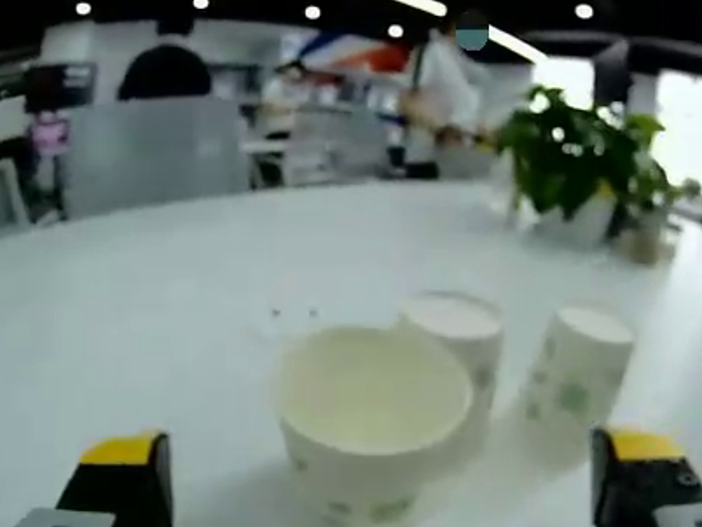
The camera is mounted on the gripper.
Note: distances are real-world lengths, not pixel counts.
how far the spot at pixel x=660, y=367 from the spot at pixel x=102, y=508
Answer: About 41.1 centimetres
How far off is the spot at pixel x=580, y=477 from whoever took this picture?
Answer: About 16.2 centimetres
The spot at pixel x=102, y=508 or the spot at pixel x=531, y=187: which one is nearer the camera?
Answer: The spot at pixel x=102, y=508
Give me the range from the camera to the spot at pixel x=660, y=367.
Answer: About 25.6 centimetres
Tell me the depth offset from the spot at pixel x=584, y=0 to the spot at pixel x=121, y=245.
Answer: About -222.7 centimetres
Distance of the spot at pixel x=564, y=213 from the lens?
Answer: About 57.7 centimetres
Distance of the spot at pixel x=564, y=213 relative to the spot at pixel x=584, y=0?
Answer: About 420.2 centimetres
